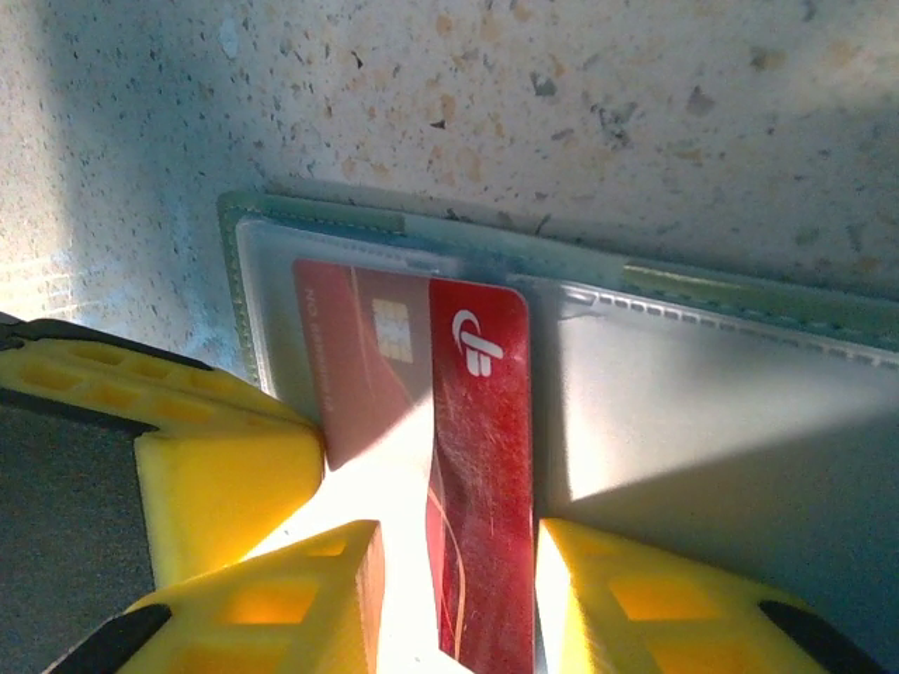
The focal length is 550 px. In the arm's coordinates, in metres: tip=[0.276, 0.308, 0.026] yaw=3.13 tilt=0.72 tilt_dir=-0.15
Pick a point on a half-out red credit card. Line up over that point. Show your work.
Half-out red credit card: at (478, 407)
Where the gripper would land: (482, 528)
Offset right in the picture ≈ -0.001 m
Offset up in the picture ≈ 0.024 m
Picture right, in the arm's axes = (cos(yaw), sin(yaw)) = (cos(3.13), sin(3.13)) = (-1.000, 0.012)
Picture up, in the arm's axes = (-sin(yaw), cos(yaw)) = (-0.012, -1.000)
Move = offset right * picture right + offset up * picture up = -0.001 * (-1.000, 0.012) + 0.024 * (-0.012, -1.000) = (0.001, -0.024) m
New position = tip + move = (0.276, 0.308) + (0.001, -0.024) = (0.277, 0.284) m
Distance to move = sqrt(0.001^2 + (-0.024)^2) = 0.024 m
Already lined up (within 0.02 m)? 0.024 >= 0.02, so no
